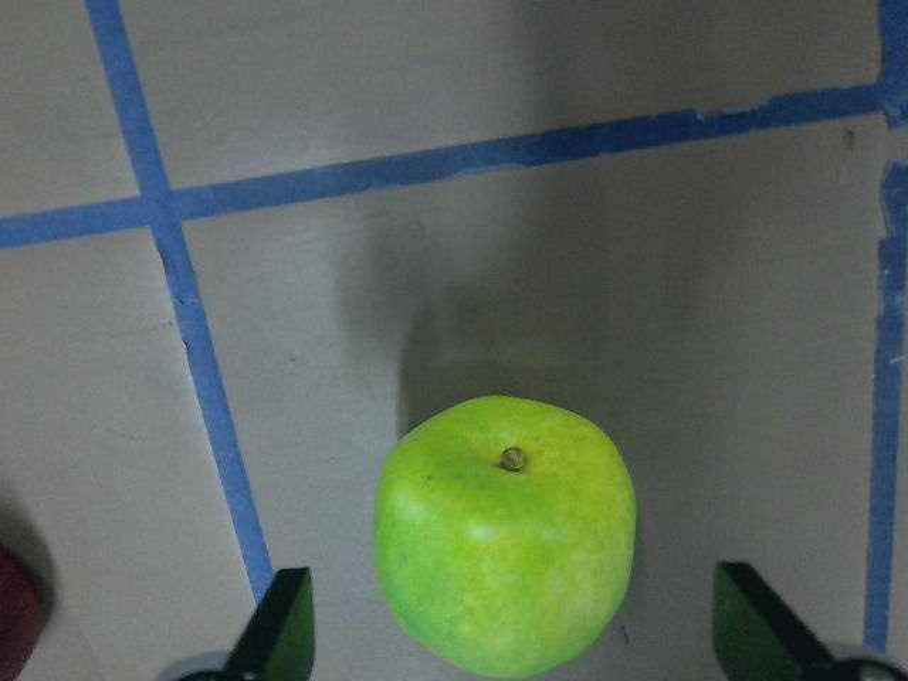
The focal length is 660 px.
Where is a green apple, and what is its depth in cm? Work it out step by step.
Position in the image: (505, 502)
Opposite edges: (375, 536), (633, 536)
Span in pixels = 633 - 375 = 258 px
Actual span ≈ 7.3 cm
Distance from the camera = focal length * actual span / span in pixels = 660 * 7.3 / 258 = 18.7 cm
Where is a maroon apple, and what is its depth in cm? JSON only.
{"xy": [20, 596], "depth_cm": 24.2}
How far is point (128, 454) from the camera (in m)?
0.238
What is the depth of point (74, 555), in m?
0.250
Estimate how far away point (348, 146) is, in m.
0.207
